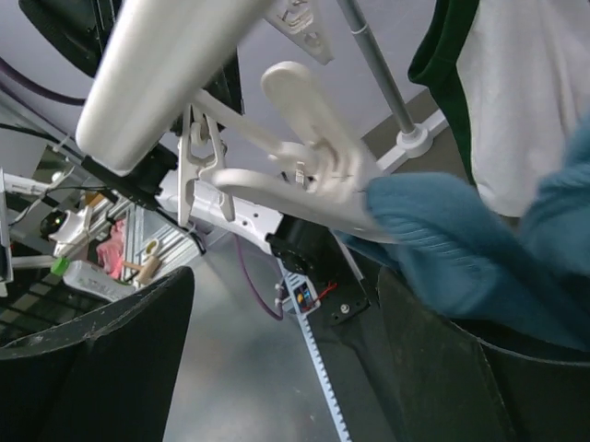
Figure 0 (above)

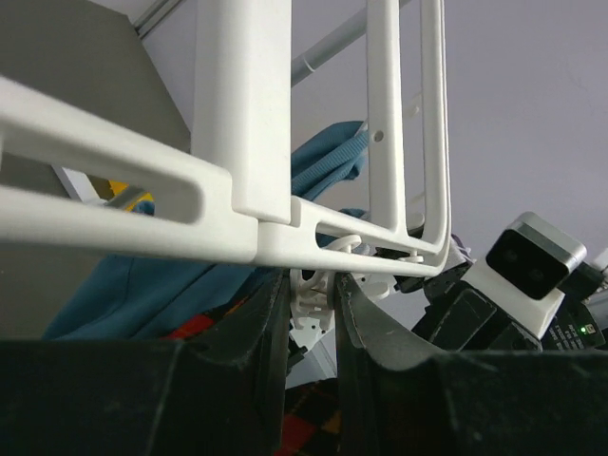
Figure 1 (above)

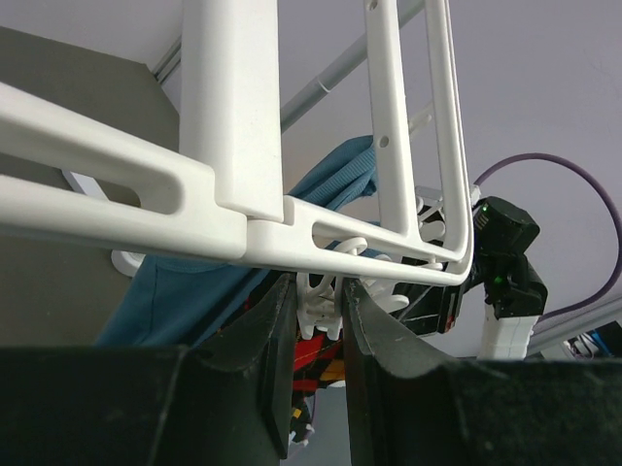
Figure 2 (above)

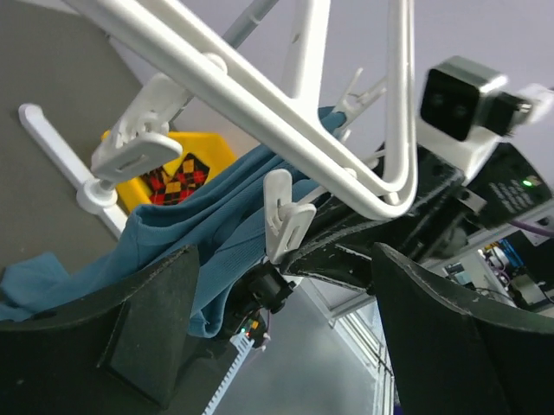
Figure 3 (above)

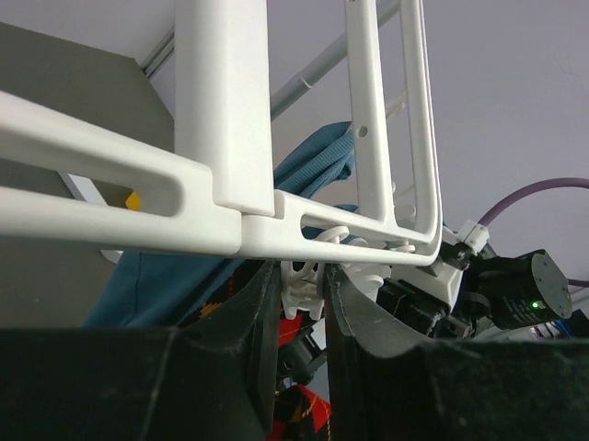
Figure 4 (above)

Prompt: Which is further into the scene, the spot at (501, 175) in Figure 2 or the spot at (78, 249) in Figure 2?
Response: The spot at (501, 175) in Figure 2

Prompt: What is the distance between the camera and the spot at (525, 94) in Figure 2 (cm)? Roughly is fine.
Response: Roughly 70 cm

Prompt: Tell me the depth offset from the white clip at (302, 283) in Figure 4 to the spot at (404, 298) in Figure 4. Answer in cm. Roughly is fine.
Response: Roughly 15 cm

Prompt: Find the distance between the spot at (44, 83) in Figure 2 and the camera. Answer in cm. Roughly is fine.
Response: Roughly 65 cm

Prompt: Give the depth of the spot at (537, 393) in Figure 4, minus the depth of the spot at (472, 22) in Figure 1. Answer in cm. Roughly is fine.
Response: -65 cm

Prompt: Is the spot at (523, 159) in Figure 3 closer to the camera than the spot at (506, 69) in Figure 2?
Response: Yep

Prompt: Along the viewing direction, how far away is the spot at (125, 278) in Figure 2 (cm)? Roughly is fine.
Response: Roughly 57 cm

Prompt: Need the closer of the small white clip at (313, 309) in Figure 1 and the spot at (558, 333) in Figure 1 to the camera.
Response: The small white clip at (313, 309) in Figure 1

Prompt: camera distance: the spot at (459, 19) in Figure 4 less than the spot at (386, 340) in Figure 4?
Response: Nope

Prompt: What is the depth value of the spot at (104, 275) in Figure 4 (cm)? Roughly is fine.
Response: Roughly 54 cm

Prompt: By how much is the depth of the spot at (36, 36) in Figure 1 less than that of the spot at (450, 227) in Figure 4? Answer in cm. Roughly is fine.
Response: 16 cm

